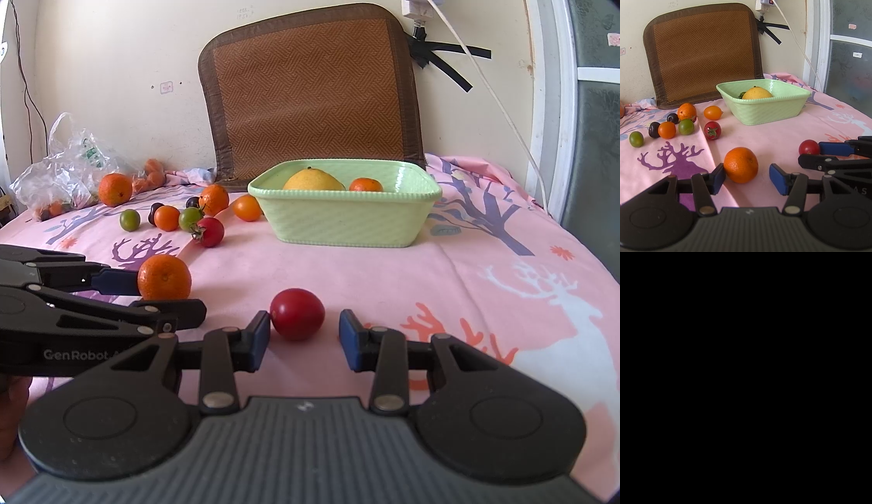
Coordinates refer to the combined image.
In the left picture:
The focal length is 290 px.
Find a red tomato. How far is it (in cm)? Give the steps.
Position in the image: (296, 314)
Edge pixels: (277, 294), (316, 333)
Size in the image = √((316 - 277)² + (333 - 294)²) = 55 px
True size ≈ 2.8 cm
Depth = focal length · true size / size in the image = 290 · 2.8 / 55 = 14.8 cm
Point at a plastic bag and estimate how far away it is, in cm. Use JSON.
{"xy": [66, 171], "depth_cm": 46.5}
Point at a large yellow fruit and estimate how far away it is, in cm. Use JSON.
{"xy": [313, 181], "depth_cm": 24.5}
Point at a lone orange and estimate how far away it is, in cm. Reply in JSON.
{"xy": [115, 189], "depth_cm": 42.1}
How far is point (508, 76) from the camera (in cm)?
37.4
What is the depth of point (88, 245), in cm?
29.4
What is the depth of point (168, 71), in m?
0.48
